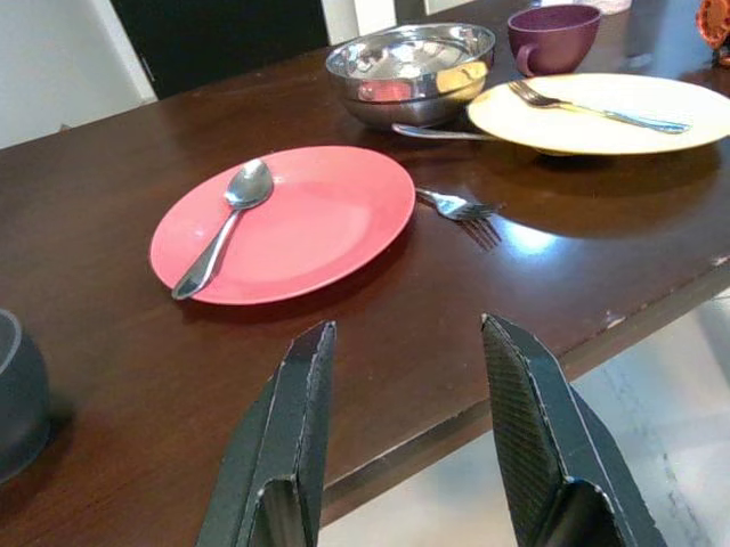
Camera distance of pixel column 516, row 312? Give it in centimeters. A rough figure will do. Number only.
28
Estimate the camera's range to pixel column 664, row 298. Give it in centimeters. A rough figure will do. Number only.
27
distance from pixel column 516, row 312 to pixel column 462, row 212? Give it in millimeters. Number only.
107
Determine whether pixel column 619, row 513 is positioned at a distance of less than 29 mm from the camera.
no
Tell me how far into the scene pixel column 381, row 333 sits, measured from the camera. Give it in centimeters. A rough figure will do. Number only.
28
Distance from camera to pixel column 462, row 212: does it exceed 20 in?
no
